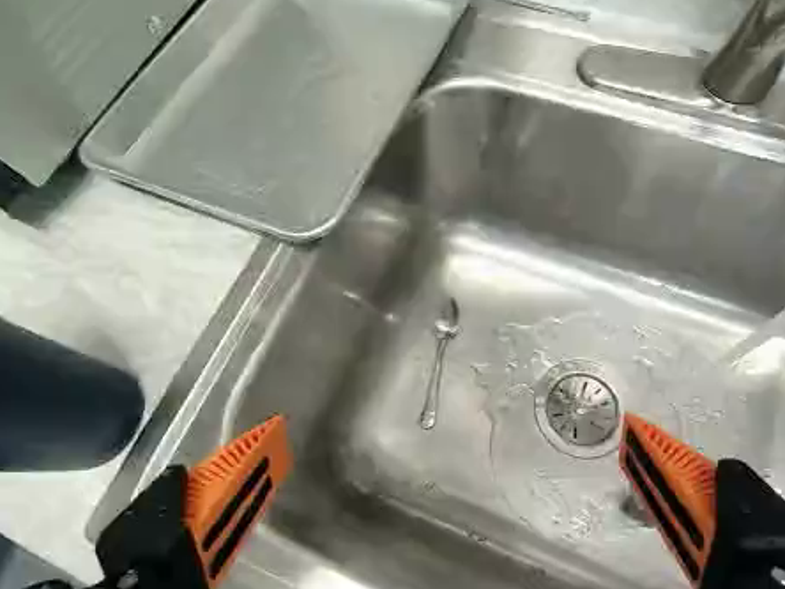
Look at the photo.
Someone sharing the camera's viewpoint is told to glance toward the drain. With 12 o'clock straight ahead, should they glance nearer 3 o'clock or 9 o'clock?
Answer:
3 o'clock
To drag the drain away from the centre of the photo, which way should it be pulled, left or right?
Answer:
Right
